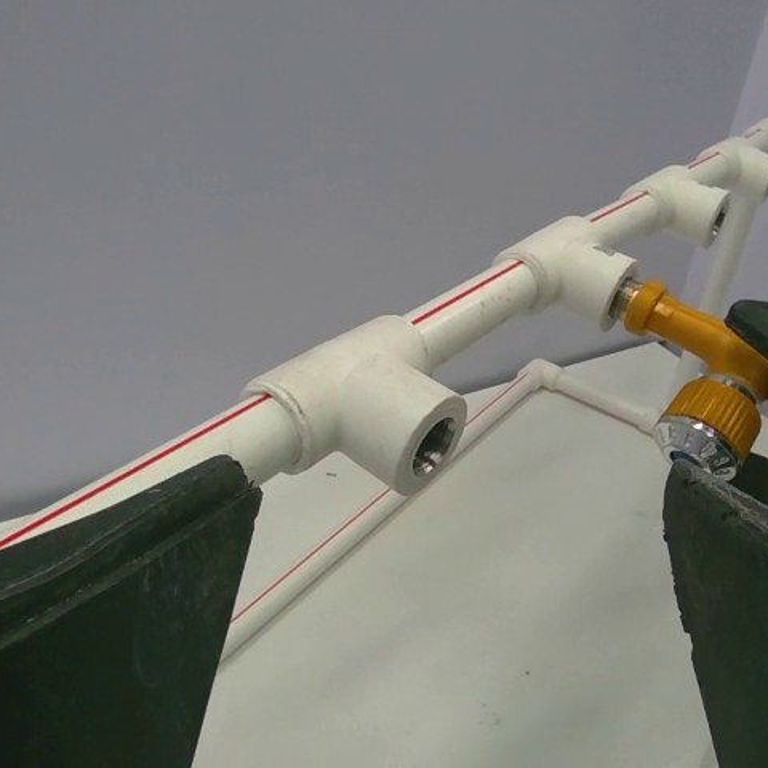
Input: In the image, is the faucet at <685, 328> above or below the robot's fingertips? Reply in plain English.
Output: The faucet at <685, 328> appears above the robot's fingertips in the image.
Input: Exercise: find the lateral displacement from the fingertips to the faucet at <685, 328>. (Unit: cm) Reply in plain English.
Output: Estimate: 9.8cm right.
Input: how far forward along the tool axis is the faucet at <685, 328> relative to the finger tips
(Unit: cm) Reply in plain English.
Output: Approximately 14.0cm.
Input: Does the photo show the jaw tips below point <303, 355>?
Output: Yes.
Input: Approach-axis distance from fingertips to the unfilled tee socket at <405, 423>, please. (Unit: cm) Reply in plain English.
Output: It's 4.7cm.
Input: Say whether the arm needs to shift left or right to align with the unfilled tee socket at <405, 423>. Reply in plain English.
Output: I'm going with left.
